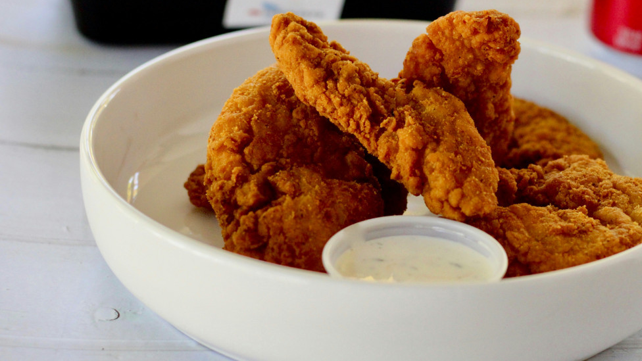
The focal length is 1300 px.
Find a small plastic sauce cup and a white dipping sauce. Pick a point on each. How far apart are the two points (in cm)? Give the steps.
Small plastic sauce cup: pixel (414, 251), depth ≈ 47.4 cm
White dipping sauce: pixel (414, 260), depth ≈ 46.8 cm
Difference in the image plane ≈ 0.3 cm
Depth difference = 47.4 - 46.8 = 0.6 cm
Distance = sqrt(difference in the image plane^2 + depth difference^2) = sqrt(0.3^2 + 0.6^2) = 0.7 cm
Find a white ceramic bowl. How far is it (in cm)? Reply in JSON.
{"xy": [379, 313], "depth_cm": 42.4}
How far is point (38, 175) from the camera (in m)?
0.618
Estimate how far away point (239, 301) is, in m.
0.436
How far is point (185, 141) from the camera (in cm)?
60.9
